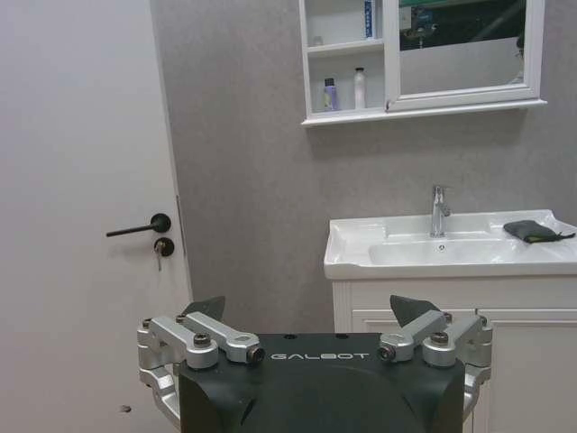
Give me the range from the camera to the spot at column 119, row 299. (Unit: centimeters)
90.1 cm
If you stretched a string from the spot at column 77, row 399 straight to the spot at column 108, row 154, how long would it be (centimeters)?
66.5 cm
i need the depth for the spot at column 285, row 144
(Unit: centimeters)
127.9 cm
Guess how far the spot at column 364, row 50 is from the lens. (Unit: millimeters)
1147 mm
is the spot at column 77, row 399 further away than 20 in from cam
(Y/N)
Y
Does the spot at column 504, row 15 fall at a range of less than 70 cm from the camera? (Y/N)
N
